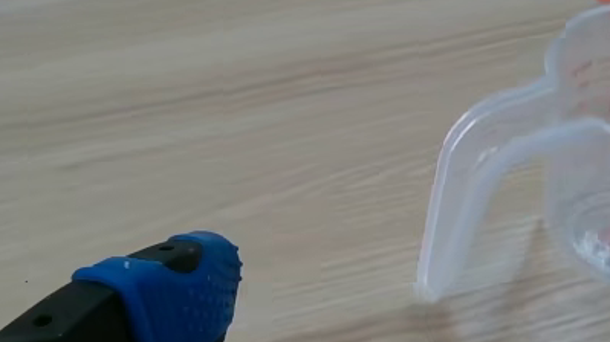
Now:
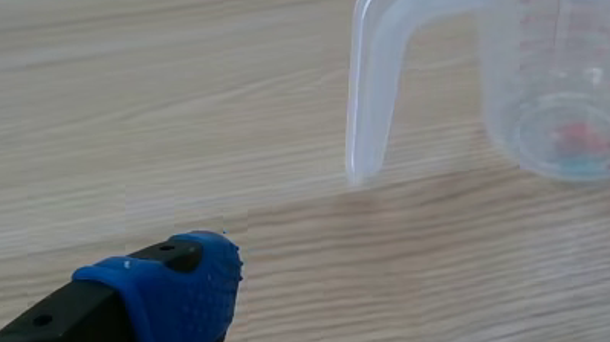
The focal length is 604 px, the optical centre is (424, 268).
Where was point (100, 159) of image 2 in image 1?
hidden
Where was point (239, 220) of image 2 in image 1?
[311, 339]
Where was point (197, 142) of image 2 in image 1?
[256, 252]
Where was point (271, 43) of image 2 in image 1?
[311, 136]
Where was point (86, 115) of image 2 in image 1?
[135, 222]
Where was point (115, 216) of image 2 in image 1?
hidden
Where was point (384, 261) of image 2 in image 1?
out of view
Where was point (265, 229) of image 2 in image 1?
out of view
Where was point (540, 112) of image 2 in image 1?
out of view
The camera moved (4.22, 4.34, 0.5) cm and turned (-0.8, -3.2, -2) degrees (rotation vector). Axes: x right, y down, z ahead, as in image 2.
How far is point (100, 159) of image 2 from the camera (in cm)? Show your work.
In image 1: hidden, so can't triangulate
Depth by eye ≈ 26.5 cm
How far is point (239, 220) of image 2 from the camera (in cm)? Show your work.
In image 1: (311, 339)
Lens distortion: small
Corrected for the turn = (311, 339) rotated by (0.8, 3.2, 2) degrees = (343, 327)
Disparity in y = 327 - 220 = 107 px
Pixels from centre = 327 - 268 = 59 px
Depth = (focal length × move down - pixels from centre × move ahead) / disparity = (604 × 4.34 - 59 × 0.5) / 107 = (2621.36 - 29.5) / 107 = 2591.86 / 107 = 24.2 cm
